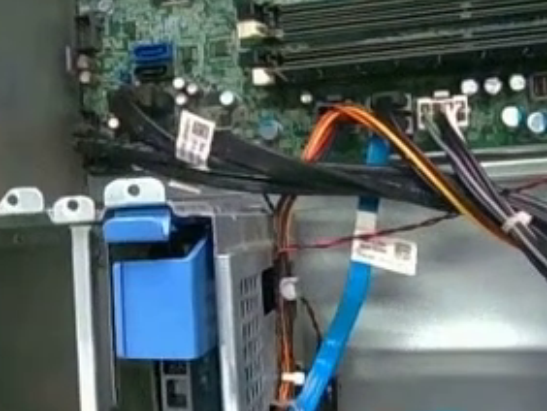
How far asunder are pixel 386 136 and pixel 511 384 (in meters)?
0.130

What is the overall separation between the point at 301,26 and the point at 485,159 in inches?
3.73

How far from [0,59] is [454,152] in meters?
0.167

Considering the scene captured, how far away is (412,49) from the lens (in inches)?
12.54

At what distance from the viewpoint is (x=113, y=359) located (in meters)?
0.209

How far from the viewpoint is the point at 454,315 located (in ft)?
1.133

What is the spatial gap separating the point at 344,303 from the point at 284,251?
2.9 centimetres

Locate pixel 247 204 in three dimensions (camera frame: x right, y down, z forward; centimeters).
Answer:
(-1.0, 0.0, 27.0)

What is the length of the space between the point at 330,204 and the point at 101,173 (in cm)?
10.9

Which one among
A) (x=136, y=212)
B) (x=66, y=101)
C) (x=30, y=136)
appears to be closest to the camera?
(x=136, y=212)

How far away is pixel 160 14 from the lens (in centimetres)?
35.0

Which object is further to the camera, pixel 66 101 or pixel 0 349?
pixel 66 101

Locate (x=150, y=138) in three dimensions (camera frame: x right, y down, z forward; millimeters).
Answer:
(-47, -25, 287)

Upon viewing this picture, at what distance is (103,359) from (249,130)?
0.153 metres

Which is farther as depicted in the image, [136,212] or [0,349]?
[0,349]

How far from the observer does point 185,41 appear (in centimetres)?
34.8

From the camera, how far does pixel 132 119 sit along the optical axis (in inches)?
11.48

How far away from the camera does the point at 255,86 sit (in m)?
0.341

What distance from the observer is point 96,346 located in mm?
209

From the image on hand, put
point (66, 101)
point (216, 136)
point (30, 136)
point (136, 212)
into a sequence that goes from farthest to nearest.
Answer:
1. point (66, 101)
2. point (30, 136)
3. point (216, 136)
4. point (136, 212)

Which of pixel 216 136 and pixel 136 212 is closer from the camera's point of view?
pixel 136 212

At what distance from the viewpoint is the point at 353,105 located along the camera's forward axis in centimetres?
30.3

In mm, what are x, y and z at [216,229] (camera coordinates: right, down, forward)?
(-16, 7, 213)
